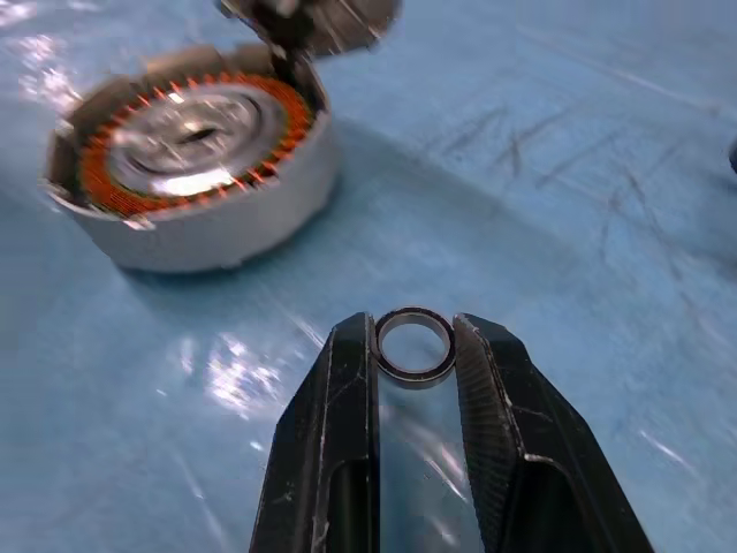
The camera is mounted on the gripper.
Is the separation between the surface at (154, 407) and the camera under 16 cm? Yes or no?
yes
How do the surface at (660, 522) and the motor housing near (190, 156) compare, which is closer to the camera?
The surface at (660, 522), I think.
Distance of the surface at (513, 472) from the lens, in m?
About 0.061 m.
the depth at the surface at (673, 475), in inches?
It's about 4.1 in away.
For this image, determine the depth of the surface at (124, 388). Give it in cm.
Somewhere near 13.1 cm.
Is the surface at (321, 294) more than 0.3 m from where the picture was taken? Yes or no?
no
